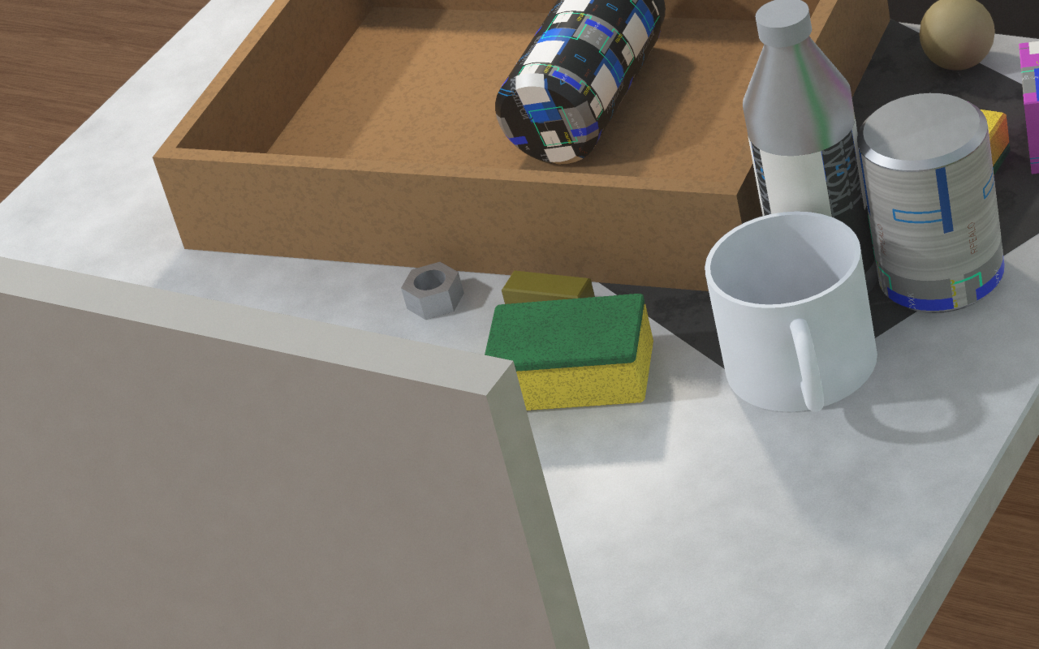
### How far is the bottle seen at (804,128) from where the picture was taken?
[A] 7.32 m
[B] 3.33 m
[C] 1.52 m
C

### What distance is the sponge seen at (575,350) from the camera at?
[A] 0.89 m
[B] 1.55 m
B

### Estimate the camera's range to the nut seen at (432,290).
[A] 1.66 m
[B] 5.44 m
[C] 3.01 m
A

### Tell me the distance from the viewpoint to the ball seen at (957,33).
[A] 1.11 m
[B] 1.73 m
B

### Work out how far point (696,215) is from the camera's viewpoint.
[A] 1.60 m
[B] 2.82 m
A

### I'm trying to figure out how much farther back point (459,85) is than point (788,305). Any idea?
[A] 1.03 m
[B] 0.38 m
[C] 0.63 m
B

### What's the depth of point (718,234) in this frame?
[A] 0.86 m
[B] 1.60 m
B

